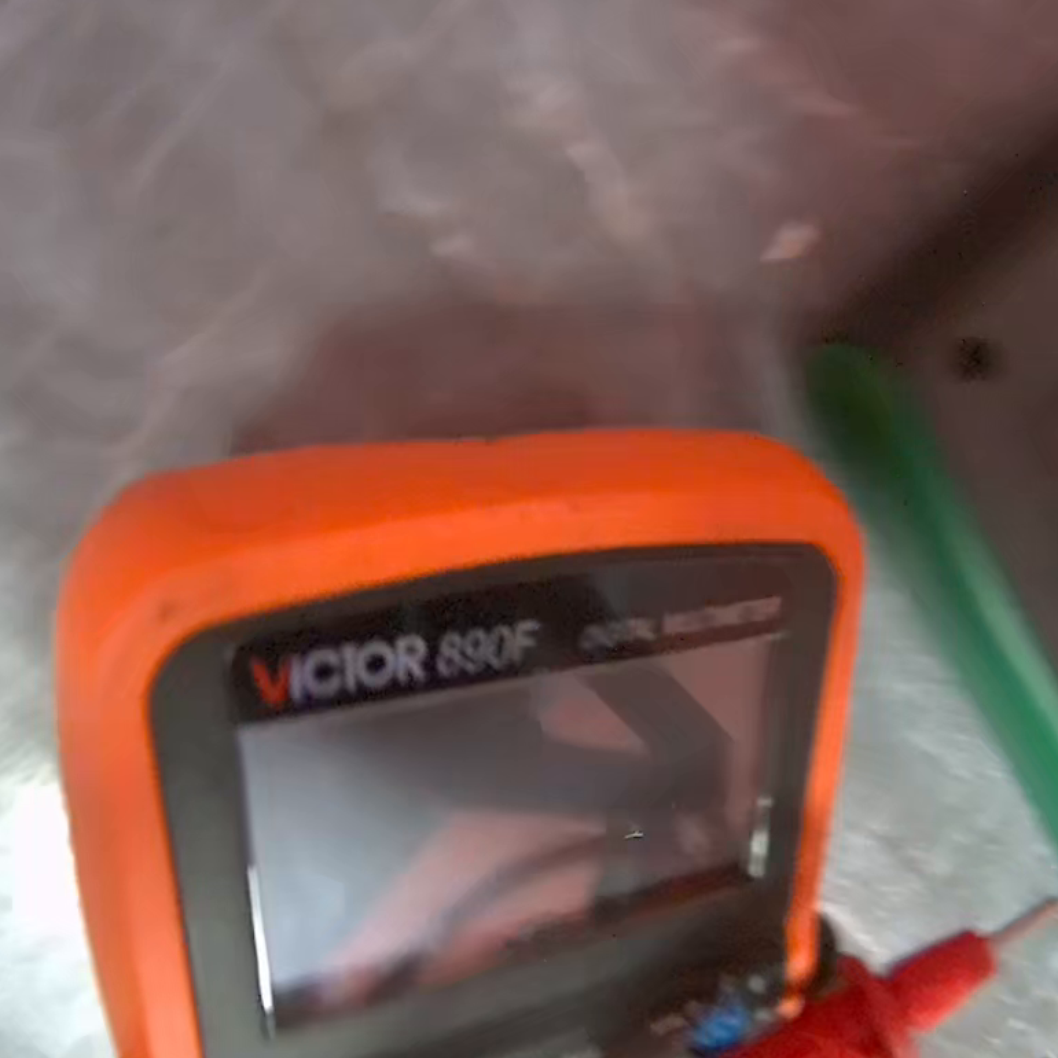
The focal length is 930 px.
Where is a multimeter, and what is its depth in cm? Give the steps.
Location: (460, 687)
Opposite edges: (80, 888), (823, 835)
Span in the image = sqrt((823 - 80)^2 + (888 - 835)^2) = 745 px
Real span ≈ 7.7 cm
Distance = focal length * real span / span in the image = 930 * 7.7 / 745 = 9.6 cm
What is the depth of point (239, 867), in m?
0.084
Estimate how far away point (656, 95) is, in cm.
12.2
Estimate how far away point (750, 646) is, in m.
0.099
